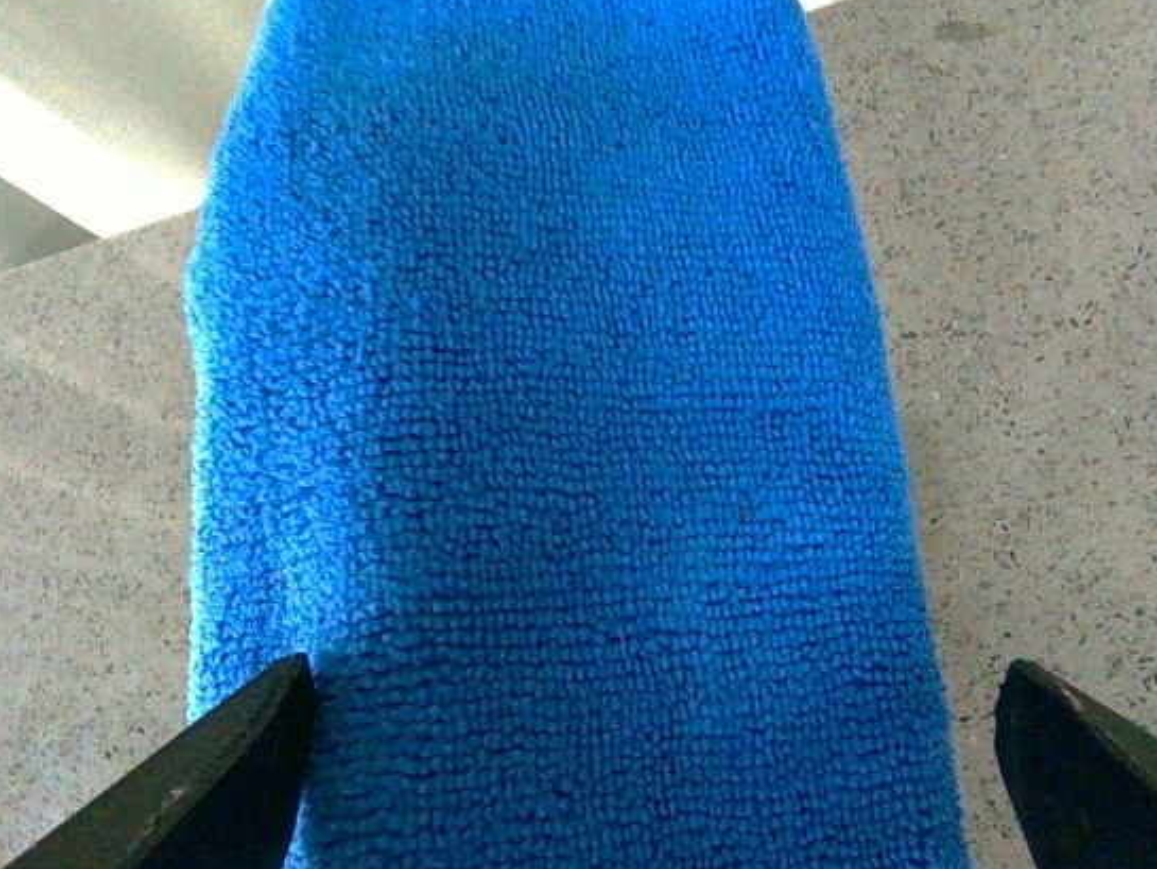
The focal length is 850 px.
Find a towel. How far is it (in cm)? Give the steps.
Position in the image: (548, 447)
Edge pixels: (195, 503), (910, 499)
Span in pixels = sqrt((910 - 195)^2 + (503 - 499)^2) = 715 px
True span ≈ 9.5 cm
Distance from the camera = focal length * true span / span in pixels = 850 * 9.5 / 715 = 11.3 cm
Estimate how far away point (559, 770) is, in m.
0.095
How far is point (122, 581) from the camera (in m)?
0.336
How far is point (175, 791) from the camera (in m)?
0.074
